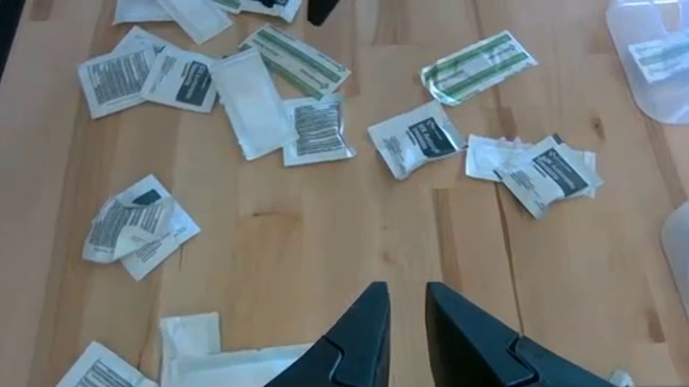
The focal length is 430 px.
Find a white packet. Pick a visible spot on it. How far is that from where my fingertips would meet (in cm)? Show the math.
Where the fingertips would meet: pixel (416, 306), depth ≈ 10.9 cm
White packet: pixel (417, 137), depth ≈ 30.4 cm
Ahead = object depth − fingertip depth = 30.4 − 10.9 = 19.5 cm
Right of the fingertips ≈ 2.0 cm
Down from the fingertips ≈ -8.7 cm
Distance = √(ahead² + right² + down²) = √(19.5² + 2.0² + (-8.7)²) = 21.4 cm
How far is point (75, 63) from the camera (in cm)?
32.6
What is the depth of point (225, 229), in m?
0.28
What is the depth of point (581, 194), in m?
0.29
